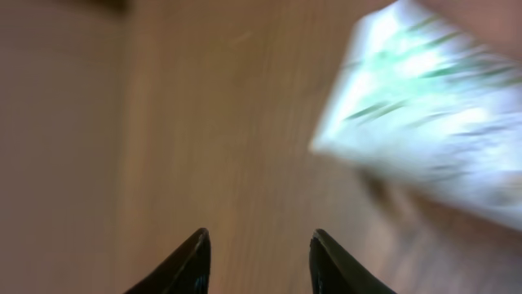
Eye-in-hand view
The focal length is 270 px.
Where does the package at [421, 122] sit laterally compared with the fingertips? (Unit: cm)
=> Right 8.3 cm.
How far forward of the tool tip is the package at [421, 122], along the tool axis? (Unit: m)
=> Approximately 0.056 m.
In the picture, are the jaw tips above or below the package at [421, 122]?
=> Below.
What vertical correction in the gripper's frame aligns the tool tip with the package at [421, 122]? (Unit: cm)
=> Up 2.6 cm.
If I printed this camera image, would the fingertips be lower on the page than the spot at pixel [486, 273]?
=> No.
